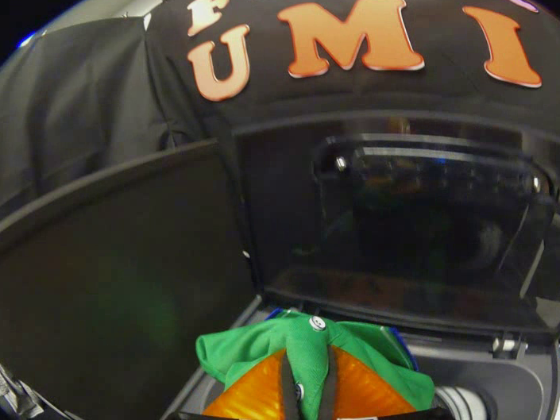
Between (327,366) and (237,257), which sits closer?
(327,366)

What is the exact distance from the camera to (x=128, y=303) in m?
0.193

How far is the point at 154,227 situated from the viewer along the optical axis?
8.88 inches

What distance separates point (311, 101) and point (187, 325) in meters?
0.704

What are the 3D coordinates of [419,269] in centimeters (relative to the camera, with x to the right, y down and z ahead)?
(13.4, 6.3, 21.8)

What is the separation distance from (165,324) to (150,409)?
122 mm

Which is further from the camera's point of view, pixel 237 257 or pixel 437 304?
pixel 237 257

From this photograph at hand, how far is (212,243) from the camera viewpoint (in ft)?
0.927

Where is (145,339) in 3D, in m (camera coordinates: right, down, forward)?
(-0.136, 0.135, 0.198)

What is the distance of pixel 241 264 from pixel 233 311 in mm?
69

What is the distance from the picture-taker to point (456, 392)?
0.554ft

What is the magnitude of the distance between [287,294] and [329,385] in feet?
0.765

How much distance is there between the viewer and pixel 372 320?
262 mm

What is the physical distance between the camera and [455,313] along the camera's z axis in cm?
21.2

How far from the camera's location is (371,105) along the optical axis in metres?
0.612

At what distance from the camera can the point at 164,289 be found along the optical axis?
0.229 m

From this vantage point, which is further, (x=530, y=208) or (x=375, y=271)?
(x=375, y=271)
